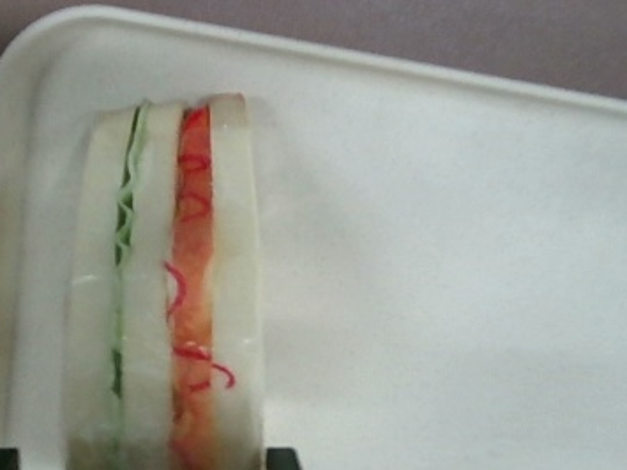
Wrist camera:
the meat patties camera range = no meat patties in view
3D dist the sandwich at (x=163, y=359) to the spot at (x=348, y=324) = 97 millimeters
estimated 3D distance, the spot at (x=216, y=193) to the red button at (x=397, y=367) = not in the image
